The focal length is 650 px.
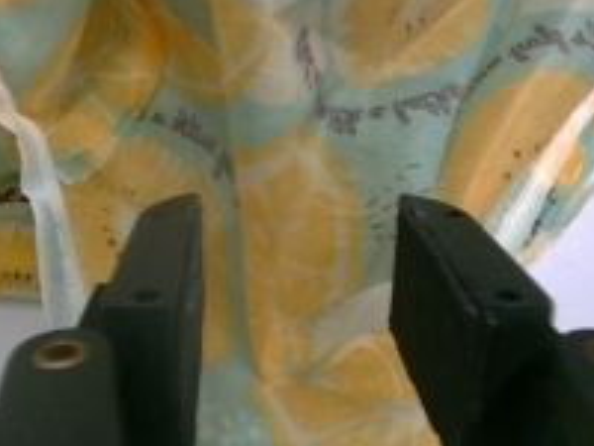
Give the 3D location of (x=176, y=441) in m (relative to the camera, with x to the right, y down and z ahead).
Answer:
(-0.014, 0.026, 0.076)

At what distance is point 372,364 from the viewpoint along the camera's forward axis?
5.07 inches

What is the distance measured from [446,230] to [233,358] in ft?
0.182

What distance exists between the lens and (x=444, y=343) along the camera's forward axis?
0.084 meters

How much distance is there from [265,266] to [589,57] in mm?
80

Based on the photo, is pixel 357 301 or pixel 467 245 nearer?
pixel 467 245

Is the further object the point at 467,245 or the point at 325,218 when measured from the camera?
the point at 325,218

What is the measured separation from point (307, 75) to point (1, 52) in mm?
60

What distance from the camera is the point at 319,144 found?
13.5cm

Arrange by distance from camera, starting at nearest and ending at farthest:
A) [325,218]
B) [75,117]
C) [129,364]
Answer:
[129,364]
[325,218]
[75,117]

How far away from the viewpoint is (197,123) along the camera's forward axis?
0.488 feet

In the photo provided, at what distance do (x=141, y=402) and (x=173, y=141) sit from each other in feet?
0.291

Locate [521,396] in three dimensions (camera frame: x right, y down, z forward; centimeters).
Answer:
(2.6, 2.0, 7.8)

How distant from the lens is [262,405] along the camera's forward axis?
0.411ft

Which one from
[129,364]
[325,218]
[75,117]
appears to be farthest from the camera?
[75,117]

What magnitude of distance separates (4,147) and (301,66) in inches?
2.59

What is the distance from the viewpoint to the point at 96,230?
0.147 m

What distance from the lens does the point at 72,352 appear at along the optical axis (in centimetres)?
6.9

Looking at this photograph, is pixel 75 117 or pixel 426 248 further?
pixel 75 117

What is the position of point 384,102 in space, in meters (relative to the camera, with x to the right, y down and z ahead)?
(0.018, -0.025, 0.135)

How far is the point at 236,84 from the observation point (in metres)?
0.131

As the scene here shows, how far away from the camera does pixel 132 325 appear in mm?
73
